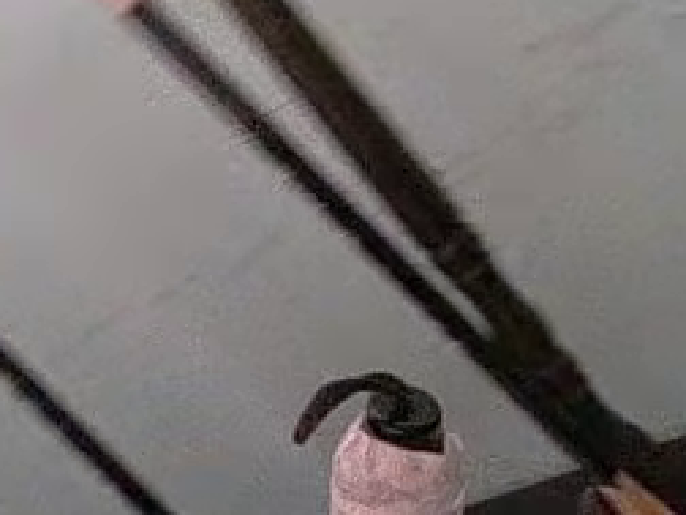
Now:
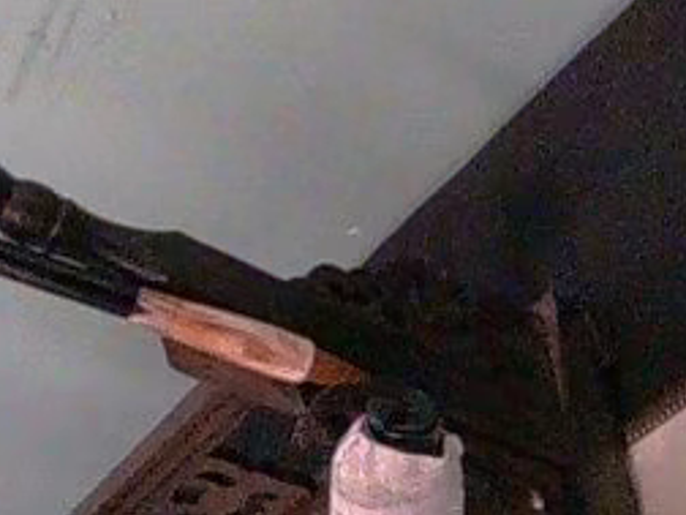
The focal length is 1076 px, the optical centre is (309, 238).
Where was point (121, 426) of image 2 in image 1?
[291, 510]
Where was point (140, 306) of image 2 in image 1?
[614, 481]
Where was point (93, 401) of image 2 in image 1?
[282, 479]
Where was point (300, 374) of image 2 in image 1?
out of view
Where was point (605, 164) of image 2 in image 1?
out of view
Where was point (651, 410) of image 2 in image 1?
out of view
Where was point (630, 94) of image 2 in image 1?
out of view
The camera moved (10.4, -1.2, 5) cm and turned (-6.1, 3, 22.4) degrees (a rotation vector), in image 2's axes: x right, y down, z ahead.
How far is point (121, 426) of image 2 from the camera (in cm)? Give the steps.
Same point in image 1: (291, 510)
Lens distortion: small
With the camera's turn undone = (291, 510) rotated by (6.1, -3, -22.4) degrees = (318, 391)
Disparity in x = 318 − 121 = 197 px
Pixels from centre = 318 − 309 = 9 px
Depth = (focal length × move right − pixels from centre × move ahead) / disparity = (1076 × 10.4 − 9 × 5) / 197 = (11190.4 − 45) / 197 = 11145.4 / 197 = 56.6 cm
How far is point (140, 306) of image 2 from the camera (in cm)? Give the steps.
Same point in image 1: (614, 481)
Lens distortion: small
With the camera's turn undone = (614, 481) rotated by (6.1, -3, -22.4) degrees = (598, 244)
Disparity in x = 598 − 140 = 458 px
Pixels from centre = 598 − 309 = 289 px
Depth = (focal length × move right − pixels from centre × move ahead) / disparity = (1076 × 10.4 − 289 × 5) / 458 = (11190.4 − 1445) / 458 = 9745.4 / 458 = 21.3 cm
